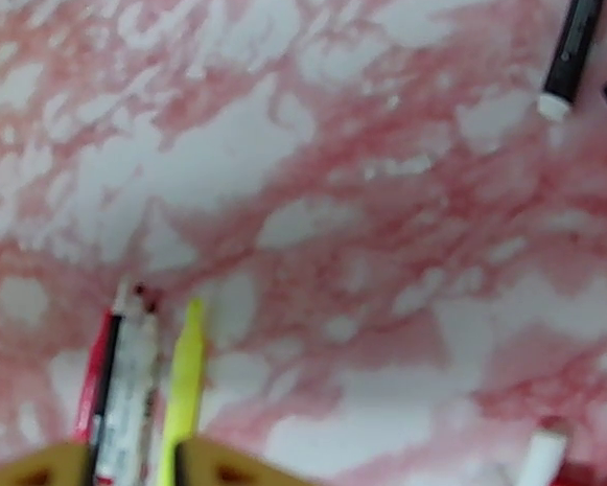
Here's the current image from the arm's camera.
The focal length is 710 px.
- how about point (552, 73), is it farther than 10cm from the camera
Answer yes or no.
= yes
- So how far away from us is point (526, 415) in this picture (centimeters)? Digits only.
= 26.6
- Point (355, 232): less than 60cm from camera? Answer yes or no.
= yes
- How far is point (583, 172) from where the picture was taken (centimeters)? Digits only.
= 26.9
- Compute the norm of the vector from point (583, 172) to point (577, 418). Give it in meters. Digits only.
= 0.097
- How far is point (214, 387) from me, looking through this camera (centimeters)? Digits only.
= 37.9
